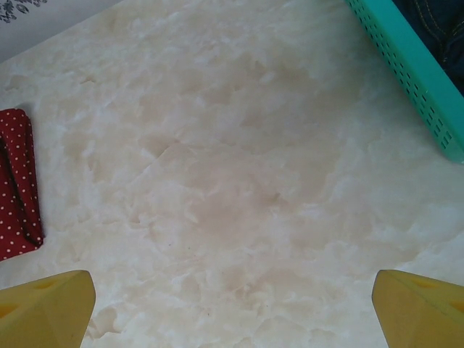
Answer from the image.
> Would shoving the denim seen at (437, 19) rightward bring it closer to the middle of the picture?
no
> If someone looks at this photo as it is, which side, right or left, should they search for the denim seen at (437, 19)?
right
